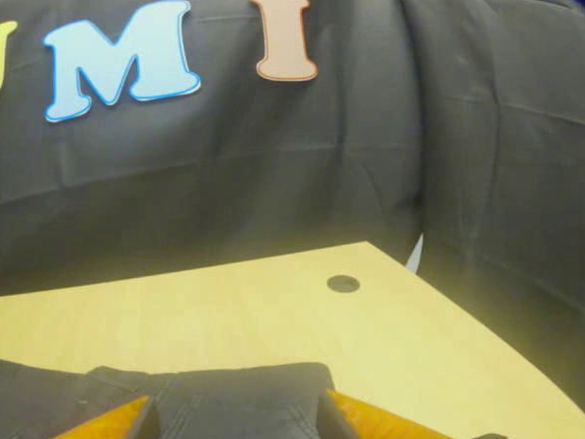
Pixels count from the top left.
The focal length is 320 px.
- the spot at pixel (x=264, y=160) distance from viewpoint (centimetres): 67.3
- the spot at pixel (x=358, y=156) distance from viewpoint (centimetres): 74.0
- the spot at pixel (x=231, y=38) distance from viewpoint (centimetres): 55.6
- the spot at pixel (x=390, y=352) distance from viewpoint (centimetres): 33.0
- the spot at pixel (x=312, y=45) distance from viewpoint (centimetres): 63.6
- the spot at pixel (x=217, y=296) distance from viewpoint (centimetres): 45.0
- the spot at pixel (x=70, y=438) camera range (centimetres): 6.7
